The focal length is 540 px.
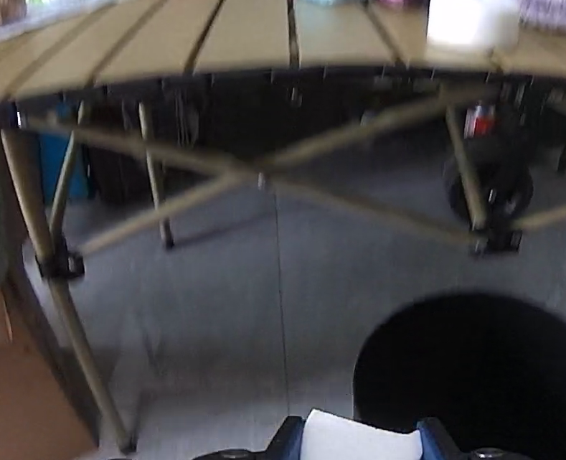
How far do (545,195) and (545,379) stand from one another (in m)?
0.750

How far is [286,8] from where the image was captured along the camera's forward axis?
0.412 m

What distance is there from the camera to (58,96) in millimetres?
288

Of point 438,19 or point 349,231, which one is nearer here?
point 438,19

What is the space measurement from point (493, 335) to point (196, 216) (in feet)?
2.344

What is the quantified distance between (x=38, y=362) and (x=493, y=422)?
1.636 ft

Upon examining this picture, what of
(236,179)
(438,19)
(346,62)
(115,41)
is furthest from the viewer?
(236,179)

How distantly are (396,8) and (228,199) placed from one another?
0.745 m

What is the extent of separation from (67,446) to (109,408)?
0.101 meters

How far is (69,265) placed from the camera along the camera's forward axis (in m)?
0.460

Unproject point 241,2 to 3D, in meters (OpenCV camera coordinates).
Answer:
(-0.041, -0.198, 0.438)

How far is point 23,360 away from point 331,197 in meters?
0.370

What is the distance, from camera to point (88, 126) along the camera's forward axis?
380mm

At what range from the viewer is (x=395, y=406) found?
19.26 inches

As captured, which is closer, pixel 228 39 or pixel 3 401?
pixel 228 39

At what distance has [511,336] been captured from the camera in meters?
0.455

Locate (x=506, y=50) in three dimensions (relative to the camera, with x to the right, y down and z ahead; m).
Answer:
(0.140, -0.121, 0.313)

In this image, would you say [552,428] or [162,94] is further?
[552,428]

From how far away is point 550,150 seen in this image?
1247mm

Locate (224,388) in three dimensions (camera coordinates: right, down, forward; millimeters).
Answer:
(-84, 217, 719)

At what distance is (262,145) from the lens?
1.301 meters

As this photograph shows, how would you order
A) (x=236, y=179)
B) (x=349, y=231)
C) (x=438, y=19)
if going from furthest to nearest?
1. (x=349, y=231)
2. (x=236, y=179)
3. (x=438, y=19)

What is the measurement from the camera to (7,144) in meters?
0.384
